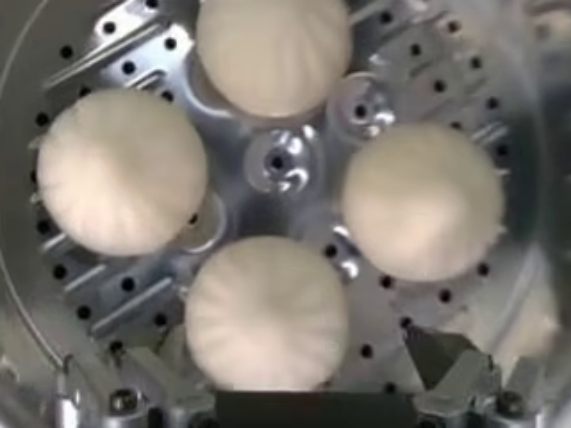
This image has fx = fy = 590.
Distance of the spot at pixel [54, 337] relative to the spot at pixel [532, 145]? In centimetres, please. 25.5
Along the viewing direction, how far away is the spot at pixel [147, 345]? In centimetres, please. 28.7
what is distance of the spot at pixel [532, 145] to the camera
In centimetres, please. 30.0
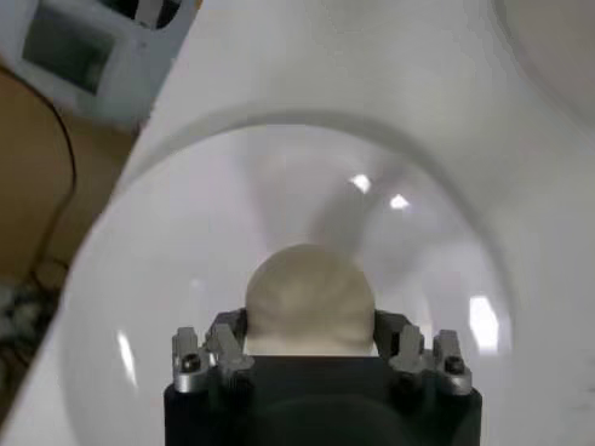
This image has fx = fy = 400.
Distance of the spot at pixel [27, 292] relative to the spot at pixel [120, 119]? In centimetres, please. 53.5
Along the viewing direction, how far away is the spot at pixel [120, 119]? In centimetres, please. 80.5
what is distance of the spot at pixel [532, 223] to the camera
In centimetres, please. 30.8
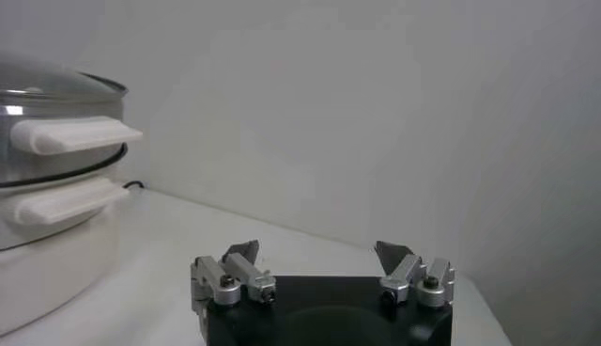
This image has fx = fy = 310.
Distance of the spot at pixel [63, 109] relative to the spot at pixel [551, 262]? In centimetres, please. 70.1
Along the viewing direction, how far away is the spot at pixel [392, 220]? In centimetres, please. 54.7
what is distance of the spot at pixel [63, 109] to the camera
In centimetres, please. 25.4
